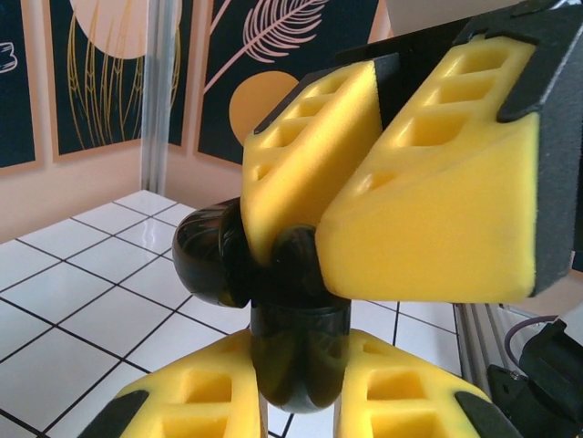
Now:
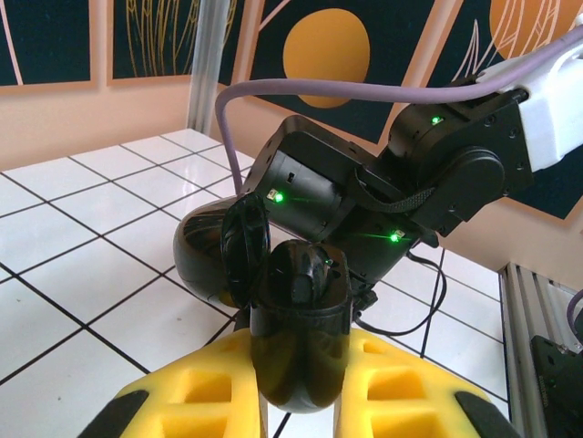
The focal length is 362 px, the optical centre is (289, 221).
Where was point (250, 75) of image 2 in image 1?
[200, 134]
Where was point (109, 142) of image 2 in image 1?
[60, 217]
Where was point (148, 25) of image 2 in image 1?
[93, 99]
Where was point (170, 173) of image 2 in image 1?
[126, 243]
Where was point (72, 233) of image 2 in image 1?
[24, 326]
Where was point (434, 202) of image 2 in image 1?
moved
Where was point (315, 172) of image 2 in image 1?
hidden
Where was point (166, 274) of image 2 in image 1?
[127, 358]
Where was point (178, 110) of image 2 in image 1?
[130, 174]
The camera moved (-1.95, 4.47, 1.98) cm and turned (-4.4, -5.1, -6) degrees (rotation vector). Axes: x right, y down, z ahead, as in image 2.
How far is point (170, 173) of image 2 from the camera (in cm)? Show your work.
Same point in image 1: (126, 243)
Lens distortion: small
With the camera's turn undone = (126, 243) rotated by (4.4, 5.1, 6) degrees = (163, 200)
Parallax in y = 200 - 173 = 27 px
Pixels from centre = 200 - 221 = -21 px
Depth = (focal length * move down - pixels from centre * move ahead) / parallax = (362 * 4.47 - (-21) * 1.98) / 27 = (1618.14 - (-41.58)) / 27 = 1659.72 / 27 = 61.5 cm
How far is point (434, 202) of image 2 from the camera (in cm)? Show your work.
Same point in image 1: it moved, so can't triangulate
Estimated depth: about 20.8 cm
